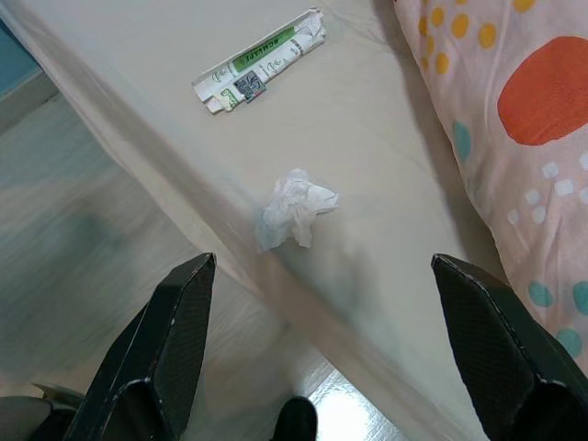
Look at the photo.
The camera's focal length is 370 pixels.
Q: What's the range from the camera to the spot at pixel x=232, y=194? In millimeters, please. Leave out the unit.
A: 339
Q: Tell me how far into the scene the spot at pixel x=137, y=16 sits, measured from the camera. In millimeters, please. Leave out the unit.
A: 421
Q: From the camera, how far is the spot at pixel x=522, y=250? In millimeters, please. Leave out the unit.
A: 214
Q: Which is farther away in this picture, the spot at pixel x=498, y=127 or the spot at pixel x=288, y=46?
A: spot at pixel x=288, y=46
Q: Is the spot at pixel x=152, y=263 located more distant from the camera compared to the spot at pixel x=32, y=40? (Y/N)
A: Y
